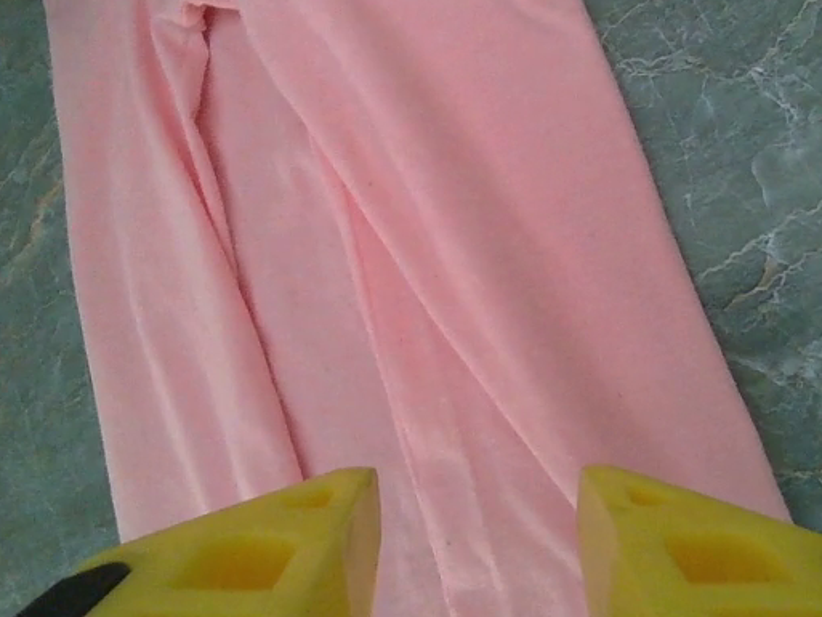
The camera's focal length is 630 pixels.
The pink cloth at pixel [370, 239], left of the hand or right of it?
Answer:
Left.
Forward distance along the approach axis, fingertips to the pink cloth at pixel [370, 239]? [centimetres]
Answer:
About 11.9 centimetres.
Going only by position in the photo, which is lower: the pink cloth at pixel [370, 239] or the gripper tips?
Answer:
The gripper tips.
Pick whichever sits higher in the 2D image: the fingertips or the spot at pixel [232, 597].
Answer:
The fingertips.
